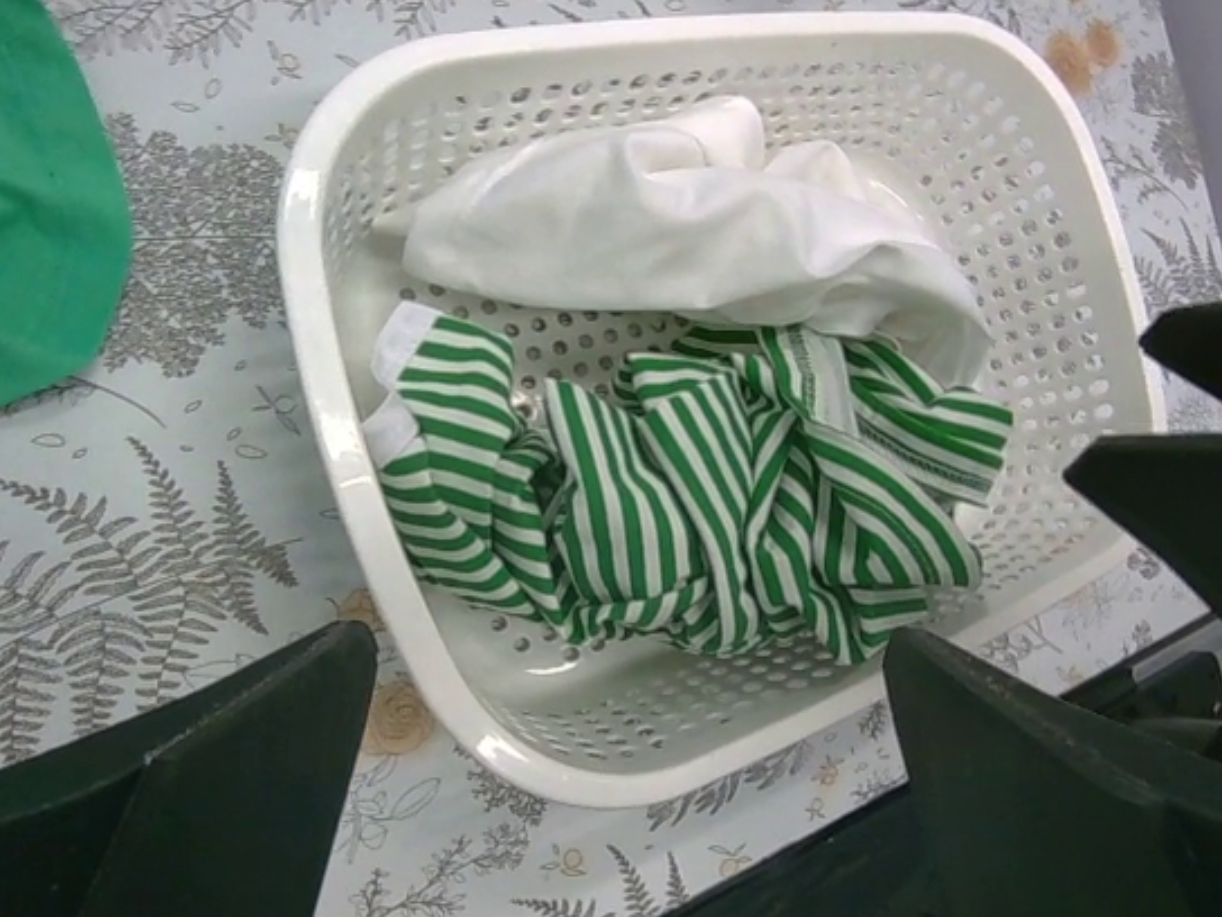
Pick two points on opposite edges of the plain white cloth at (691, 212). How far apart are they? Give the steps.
Real size: about 17.4 cm
Opposite edges: (460, 169), (950, 260)
Size in the image = sqrt((950 - 460)^2 + (260 - 169)^2) = 498 px
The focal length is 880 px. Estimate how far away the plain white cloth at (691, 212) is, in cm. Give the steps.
Depth = focal length * real size / size in the image = 880 * 17.4 / 498 = 30.7 cm
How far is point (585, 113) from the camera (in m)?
0.306
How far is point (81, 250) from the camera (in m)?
0.282
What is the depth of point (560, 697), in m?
0.347
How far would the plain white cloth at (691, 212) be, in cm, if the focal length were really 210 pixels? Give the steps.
Depth = focal length * real size / size in the image = 210 * 17.4 / 498 = 7.3 cm
